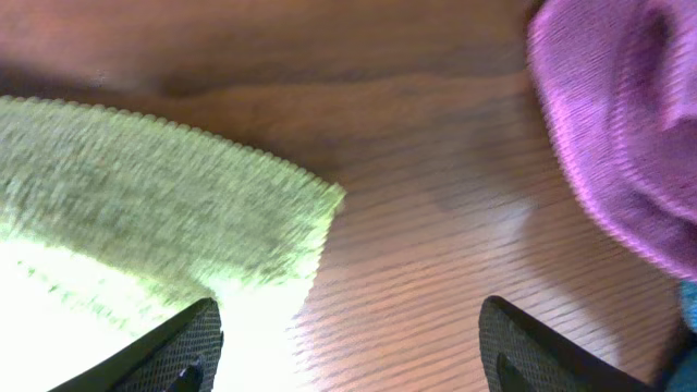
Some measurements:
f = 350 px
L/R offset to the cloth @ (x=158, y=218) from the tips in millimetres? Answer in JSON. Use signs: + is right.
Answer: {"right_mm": -49}
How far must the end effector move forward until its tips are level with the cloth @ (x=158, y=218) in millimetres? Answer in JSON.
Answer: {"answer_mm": 9}
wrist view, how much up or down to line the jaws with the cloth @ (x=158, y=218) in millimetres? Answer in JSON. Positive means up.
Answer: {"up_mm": 27}
